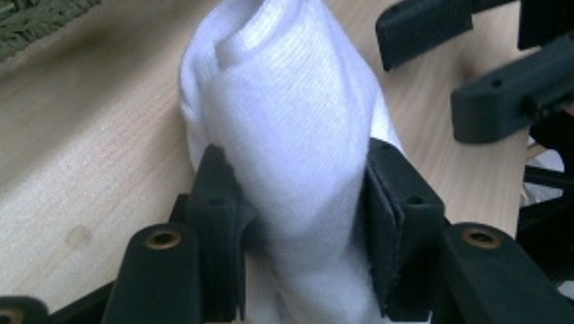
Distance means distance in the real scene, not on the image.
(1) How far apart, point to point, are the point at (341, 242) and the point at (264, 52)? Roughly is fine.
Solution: 4 cm.
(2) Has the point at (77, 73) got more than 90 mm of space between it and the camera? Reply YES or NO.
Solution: YES.
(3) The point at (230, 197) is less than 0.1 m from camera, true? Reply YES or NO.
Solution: YES.
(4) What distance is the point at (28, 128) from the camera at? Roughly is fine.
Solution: 11 cm.
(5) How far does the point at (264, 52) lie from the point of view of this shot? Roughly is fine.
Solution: 8 cm.
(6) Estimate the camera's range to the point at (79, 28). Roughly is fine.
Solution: 13 cm.
